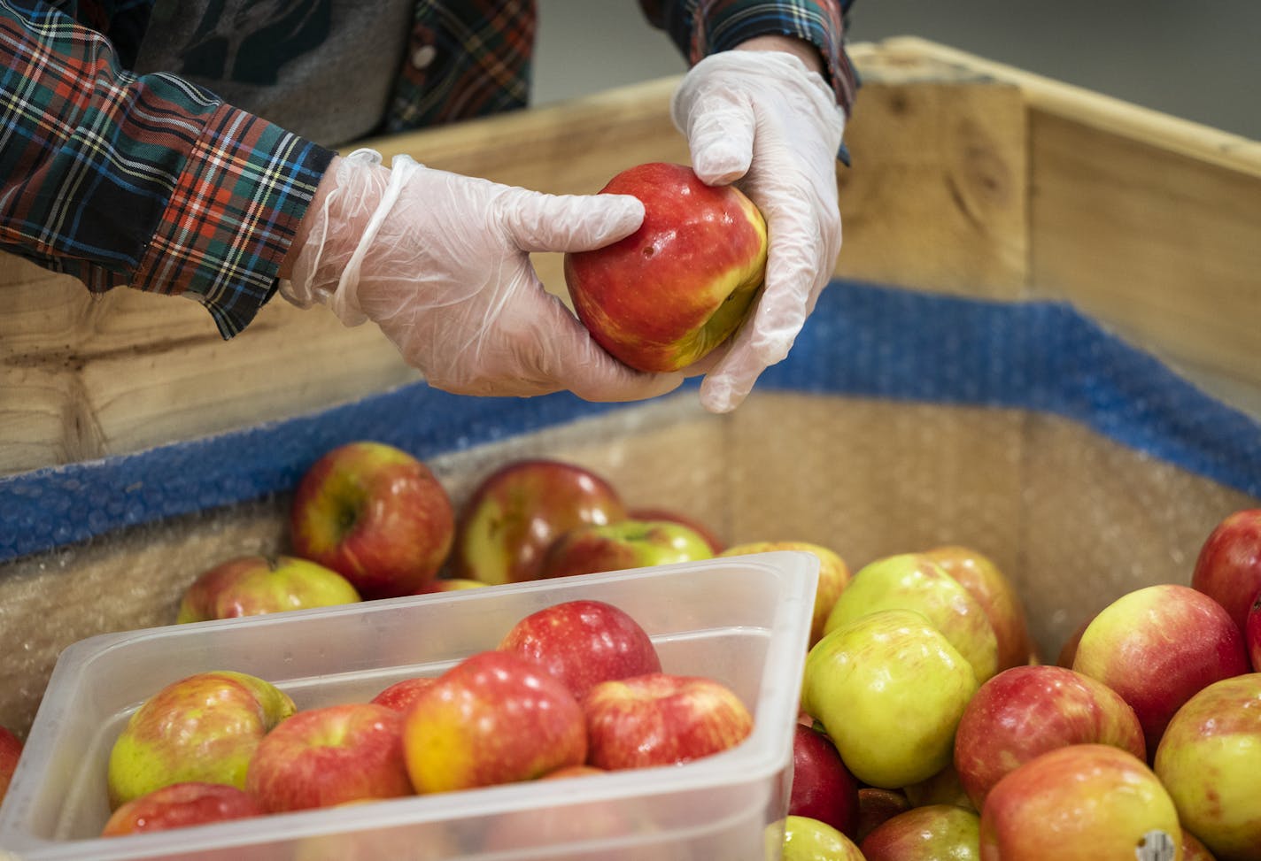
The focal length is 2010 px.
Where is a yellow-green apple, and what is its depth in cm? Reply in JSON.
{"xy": [671, 270], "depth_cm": 80.3}
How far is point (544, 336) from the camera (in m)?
0.846
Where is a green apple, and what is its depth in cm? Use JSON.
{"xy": [196, 734], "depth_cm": 74.9}
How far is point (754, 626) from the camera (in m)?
0.791
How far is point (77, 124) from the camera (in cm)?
79.7
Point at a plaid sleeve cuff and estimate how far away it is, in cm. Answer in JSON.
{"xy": [231, 216], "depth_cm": 81.4}
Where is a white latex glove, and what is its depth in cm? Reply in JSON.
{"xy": [463, 278], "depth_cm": 84.4}
